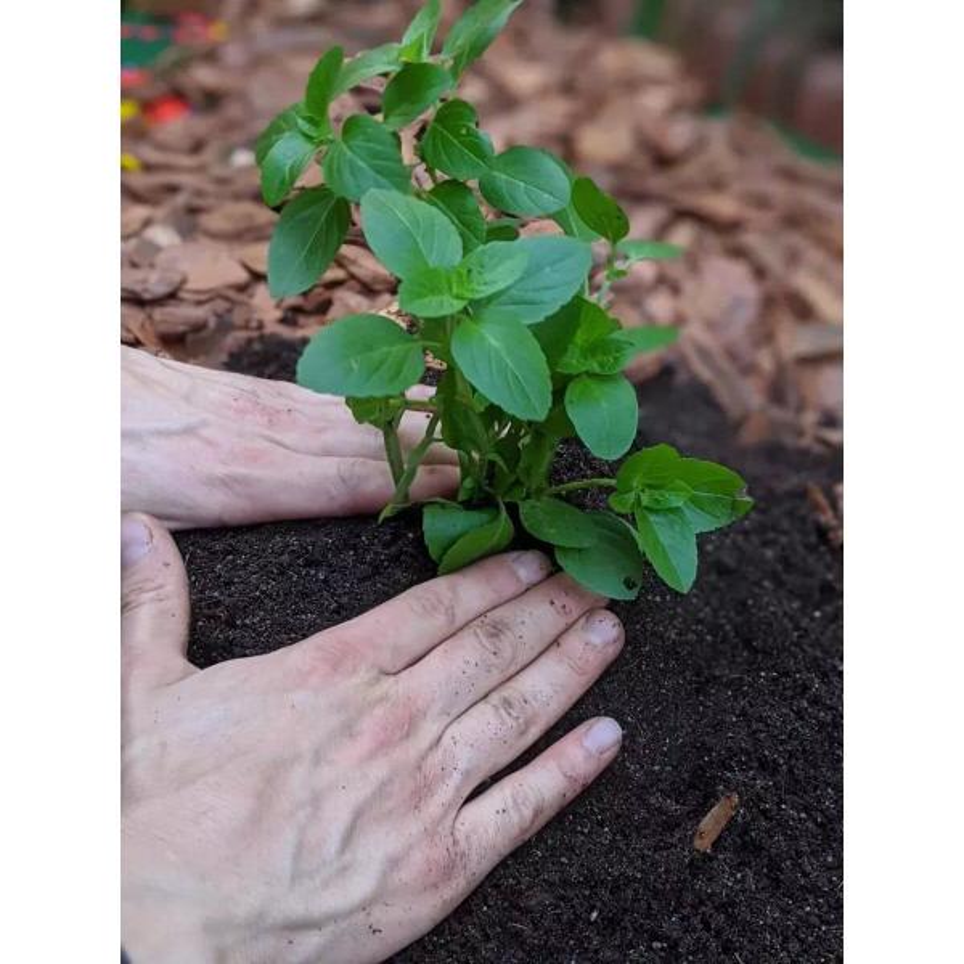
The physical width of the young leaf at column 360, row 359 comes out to 3.1 centimeters.
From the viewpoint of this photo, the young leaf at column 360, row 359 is 73.0 centimeters away.
